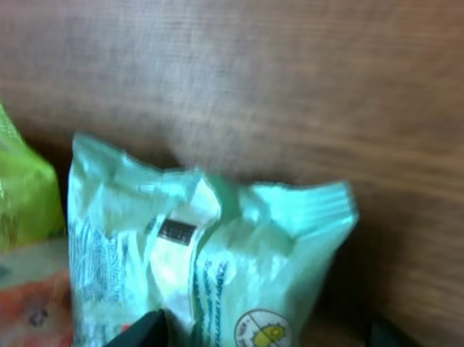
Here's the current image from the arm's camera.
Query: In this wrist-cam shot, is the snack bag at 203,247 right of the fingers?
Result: no
